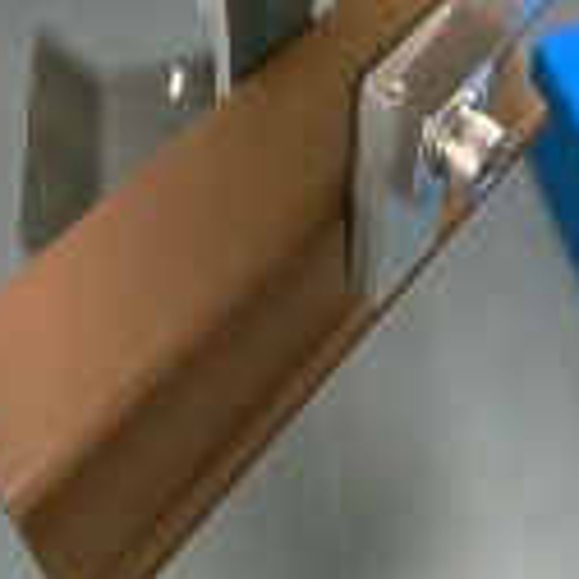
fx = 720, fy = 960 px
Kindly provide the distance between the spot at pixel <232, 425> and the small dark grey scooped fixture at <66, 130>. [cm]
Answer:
27.9
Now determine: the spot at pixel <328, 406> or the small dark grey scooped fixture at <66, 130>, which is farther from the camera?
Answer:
small dark grey scooped fixture at <66, 130>
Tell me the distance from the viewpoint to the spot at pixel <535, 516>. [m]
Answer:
0.293
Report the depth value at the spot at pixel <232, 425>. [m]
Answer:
0.138
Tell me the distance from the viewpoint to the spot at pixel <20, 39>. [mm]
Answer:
459
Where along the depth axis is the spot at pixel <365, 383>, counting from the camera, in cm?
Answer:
32.7
